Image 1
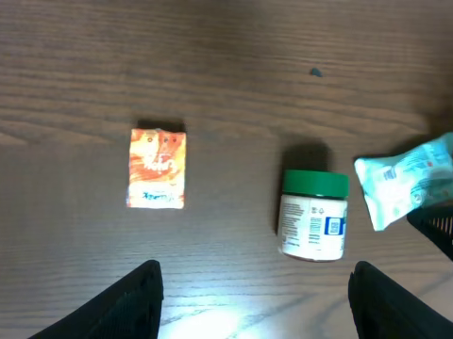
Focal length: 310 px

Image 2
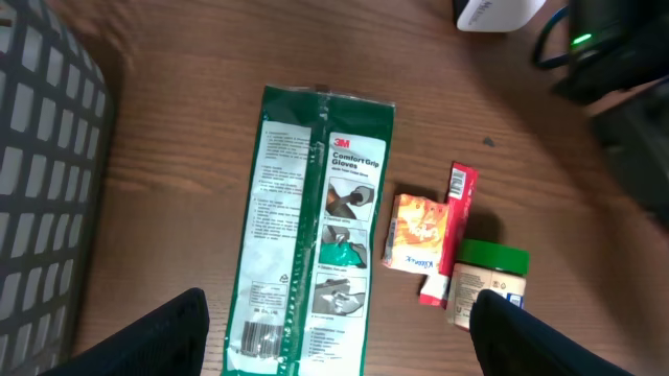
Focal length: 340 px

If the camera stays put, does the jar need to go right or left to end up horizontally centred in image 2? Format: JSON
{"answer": "left"}
